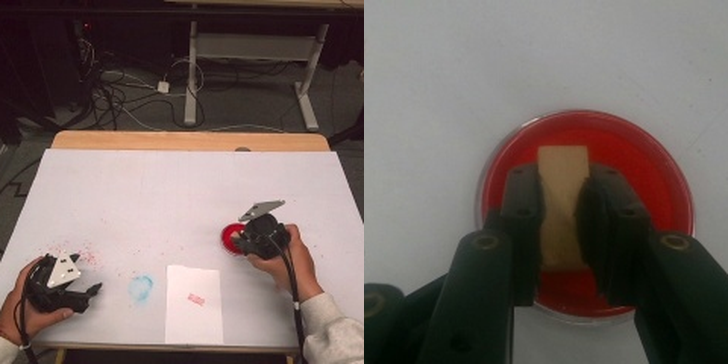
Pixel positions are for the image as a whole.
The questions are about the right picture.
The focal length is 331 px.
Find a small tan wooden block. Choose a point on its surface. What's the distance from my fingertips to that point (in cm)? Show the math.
Where the fingertips would meet: pixel (561, 201), depth ≈ 11.2 cm
Small tan wooden block: pixel (563, 162), depth ≈ 9.5 cm
Ahead = object depth - fingertip depth = 9.5 - 11.2 = -1.7 cm
Right of the fingertips ≈ -0.1 cm
Down from the fingertips ≈ -1.2 cm
Total distance = sqrt(ahead^2 + right^2 + down^2) = sqrt((-1.7)^2 + (-0.1)^2 + (-1.2)^2) = 2.1 cm
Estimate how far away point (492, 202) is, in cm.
11.2
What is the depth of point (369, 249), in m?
0.123
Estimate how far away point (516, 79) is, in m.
0.152
